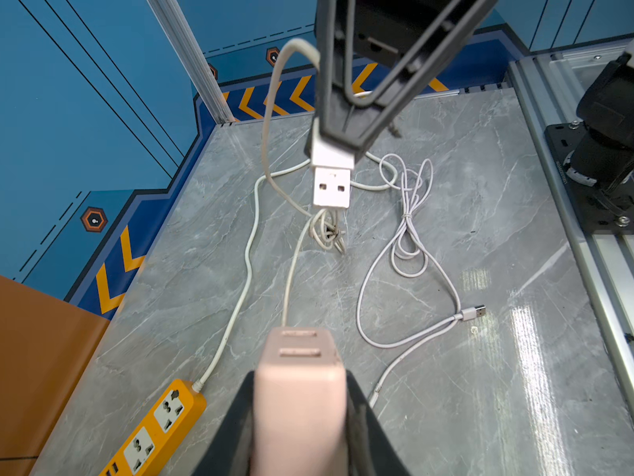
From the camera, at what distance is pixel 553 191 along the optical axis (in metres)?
0.424

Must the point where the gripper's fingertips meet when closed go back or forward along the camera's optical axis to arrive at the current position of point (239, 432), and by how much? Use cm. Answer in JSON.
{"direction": "back", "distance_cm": 2.9}

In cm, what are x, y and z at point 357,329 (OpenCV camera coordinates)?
(5.4, 11.8, 37.4)

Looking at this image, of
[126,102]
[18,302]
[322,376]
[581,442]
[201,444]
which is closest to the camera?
[322,376]

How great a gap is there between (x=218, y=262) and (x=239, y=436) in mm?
455

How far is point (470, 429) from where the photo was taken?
0.297 m

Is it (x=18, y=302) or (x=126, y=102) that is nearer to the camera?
(x=18, y=302)

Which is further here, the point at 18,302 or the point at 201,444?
the point at 18,302

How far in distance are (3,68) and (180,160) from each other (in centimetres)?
33.3

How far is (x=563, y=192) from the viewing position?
0.416m

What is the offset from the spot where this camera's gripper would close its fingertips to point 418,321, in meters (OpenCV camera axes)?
(0.139, 0.054, 0.268)

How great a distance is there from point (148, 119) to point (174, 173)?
124 mm

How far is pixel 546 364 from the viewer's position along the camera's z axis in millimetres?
314

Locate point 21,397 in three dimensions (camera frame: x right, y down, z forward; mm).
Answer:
(-444, 223, 374)

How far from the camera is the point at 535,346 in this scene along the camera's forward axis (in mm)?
324

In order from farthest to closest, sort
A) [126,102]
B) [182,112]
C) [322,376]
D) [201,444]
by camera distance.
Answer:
1. [182,112]
2. [126,102]
3. [201,444]
4. [322,376]

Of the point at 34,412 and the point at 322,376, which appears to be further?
the point at 34,412

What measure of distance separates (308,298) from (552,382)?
0.293 meters

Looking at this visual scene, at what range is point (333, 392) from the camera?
2.81 inches

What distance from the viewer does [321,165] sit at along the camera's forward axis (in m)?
0.087

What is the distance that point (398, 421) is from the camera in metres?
0.312

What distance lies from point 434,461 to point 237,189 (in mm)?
530

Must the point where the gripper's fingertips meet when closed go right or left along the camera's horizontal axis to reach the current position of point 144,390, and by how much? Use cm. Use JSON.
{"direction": "left", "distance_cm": 25.7}

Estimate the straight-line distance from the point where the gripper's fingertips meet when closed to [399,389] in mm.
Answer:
281

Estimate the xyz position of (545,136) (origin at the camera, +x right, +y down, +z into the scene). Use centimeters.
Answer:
(38.5, -16.2, 47.4)

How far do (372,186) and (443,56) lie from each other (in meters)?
0.421

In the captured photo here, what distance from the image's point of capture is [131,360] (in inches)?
16.67
